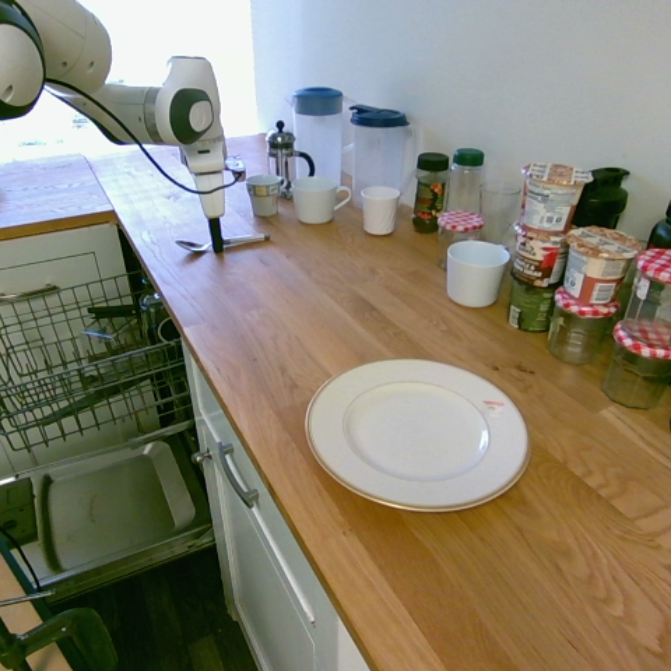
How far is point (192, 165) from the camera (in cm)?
92.7
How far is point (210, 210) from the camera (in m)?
0.960
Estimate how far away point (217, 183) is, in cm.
94.5
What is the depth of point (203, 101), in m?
0.875
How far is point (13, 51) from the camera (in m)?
0.483
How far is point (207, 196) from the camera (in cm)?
94.8
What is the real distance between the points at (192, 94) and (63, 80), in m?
0.249
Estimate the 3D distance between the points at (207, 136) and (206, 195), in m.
0.103
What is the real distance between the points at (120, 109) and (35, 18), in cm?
29.9
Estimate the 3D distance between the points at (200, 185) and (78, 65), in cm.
32.0
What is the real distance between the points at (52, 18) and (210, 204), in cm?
40.3
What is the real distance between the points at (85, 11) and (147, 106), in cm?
21.6
